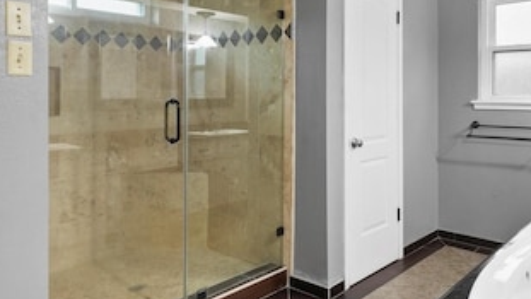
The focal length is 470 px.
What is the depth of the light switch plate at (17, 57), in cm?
152.5
